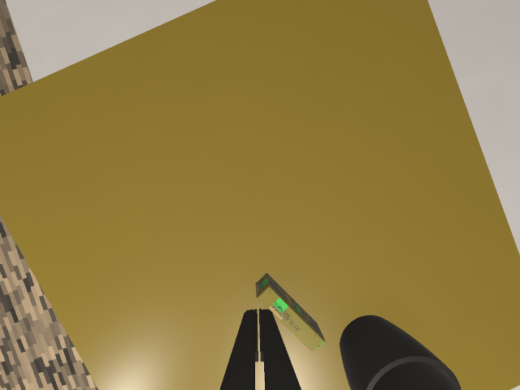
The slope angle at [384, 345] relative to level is 87 degrees.
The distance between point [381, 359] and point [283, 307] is 77 mm.
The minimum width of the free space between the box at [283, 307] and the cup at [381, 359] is 22 mm.
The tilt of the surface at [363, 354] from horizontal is 86 degrees.
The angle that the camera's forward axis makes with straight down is 5 degrees.
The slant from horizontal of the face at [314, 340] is 1 degree.
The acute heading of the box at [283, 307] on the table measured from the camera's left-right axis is 46 degrees.
